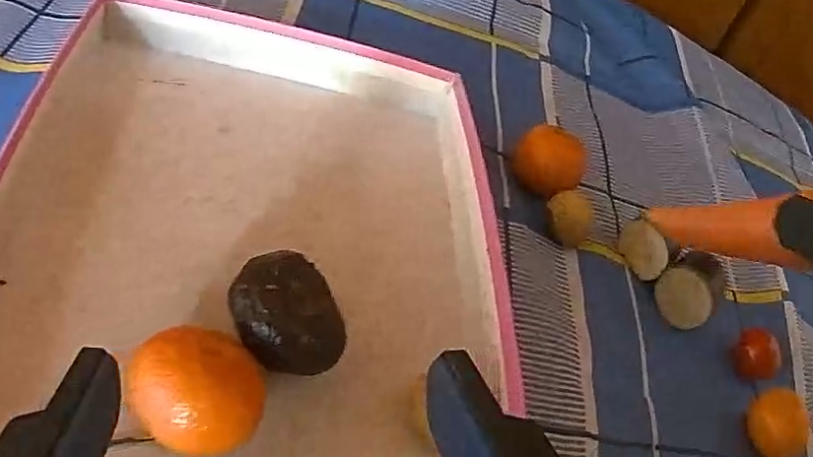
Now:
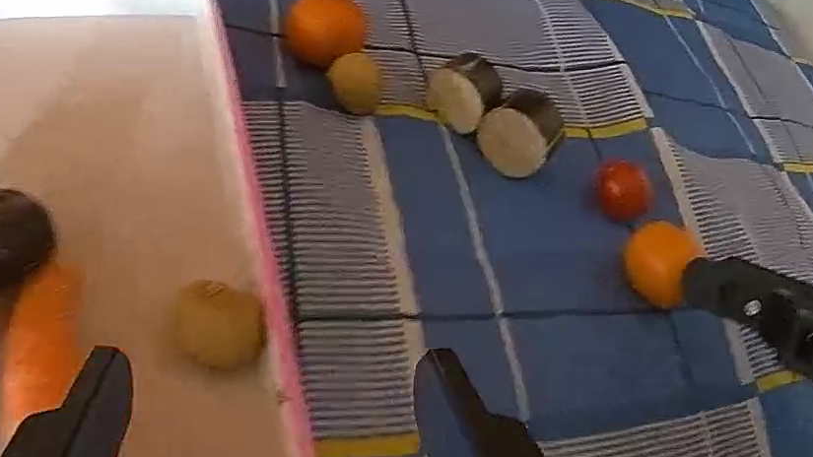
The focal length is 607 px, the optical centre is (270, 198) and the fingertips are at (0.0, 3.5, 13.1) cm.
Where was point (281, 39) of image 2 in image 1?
[505, 160]
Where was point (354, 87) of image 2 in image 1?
[569, 222]
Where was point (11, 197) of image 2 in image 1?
[307, 267]
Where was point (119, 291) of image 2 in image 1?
[368, 372]
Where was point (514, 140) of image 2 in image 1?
[685, 295]
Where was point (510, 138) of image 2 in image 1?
[682, 293]
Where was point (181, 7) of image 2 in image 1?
[428, 108]
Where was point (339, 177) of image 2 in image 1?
[547, 302]
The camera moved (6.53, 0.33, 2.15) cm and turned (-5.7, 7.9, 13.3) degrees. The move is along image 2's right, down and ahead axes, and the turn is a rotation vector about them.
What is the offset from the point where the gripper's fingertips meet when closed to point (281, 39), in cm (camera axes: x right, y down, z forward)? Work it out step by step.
Same point in image 1: (505, 160)
Lens distortion: too large to triangulate
Depth by eye ≈ 29.2 cm
Right of the camera ≈ 0.5 cm
Down from the camera ≈ -7.8 cm
From the fingertips = (right, down, depth) - fingertips = (0.5, -7.8, 29.2) - (0.0, 3.5, 13.1) = (0.5, -11.3, 16.1) cm
Would closing now pinch that exact spot? no
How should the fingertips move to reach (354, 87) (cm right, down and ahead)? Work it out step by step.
Same point in image 1: (569, 222)
Lens distortion: too large to triangulate
Depth by eye ≈ 26.0 cm
Right of the camera = (x - centre x) × depth / focal length = (354 - 270) × 26.0 / 607 = 3.6 cm
Down from the camera = (y - centre y) × depth / focal length = (87 - 198) × 26.0 / 607 = -4.8 cm
From the fingertips = (right, down, depth) - fingertips = (3.6, -4.8, 26.0) - (0.0, 3.5, 13.1) = (3.6, -8.3, 12.9) cm
Would closing now pinch that exact spot? no
